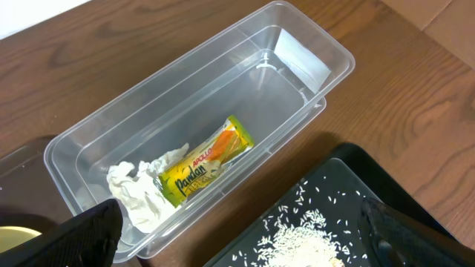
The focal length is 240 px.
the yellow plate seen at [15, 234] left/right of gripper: left
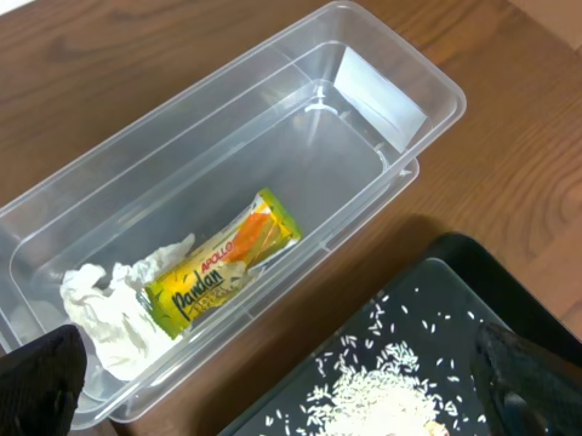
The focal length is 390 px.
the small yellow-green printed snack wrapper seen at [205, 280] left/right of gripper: left
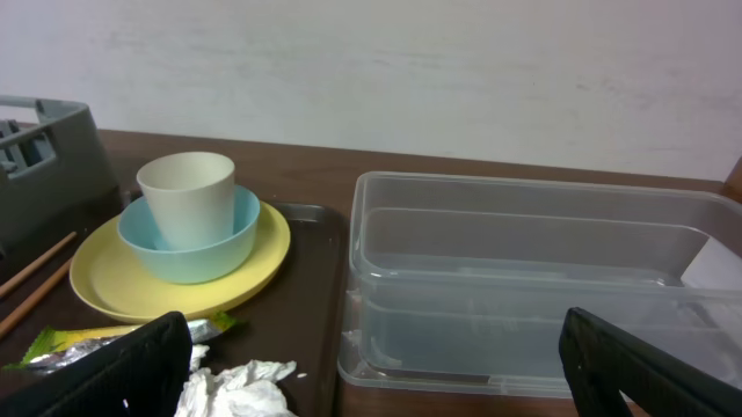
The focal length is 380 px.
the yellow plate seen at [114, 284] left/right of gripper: left
